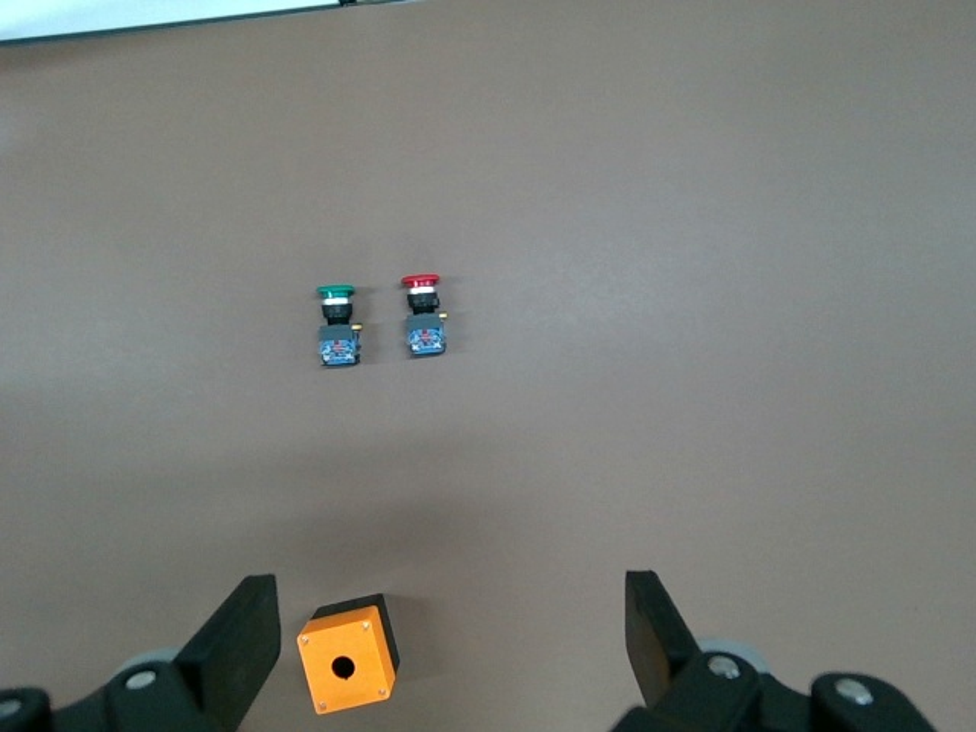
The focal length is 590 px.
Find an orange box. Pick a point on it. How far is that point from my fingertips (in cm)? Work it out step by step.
Where the fingertips would meet: pixel (452, 583), depth ~ 16.4 cm
Orange box: pixel (346, 647), depth ~ 55.0 cm
Forward = object depth - fingertip depth = 55.0 - 16.4 = 38.6 cm
Right of the fingertips ~ -12.5 cm
Down from the fingertips ~ 20.2 cm
Total distance = sqrt(forward**2 + right**2 + down**2) = sqrt(38.6**2 + (-12.5)**2 + 20.2**2) = 45.3 cm
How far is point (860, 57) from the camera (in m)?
0.58
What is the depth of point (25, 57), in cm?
59.9
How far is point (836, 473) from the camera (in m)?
0.60
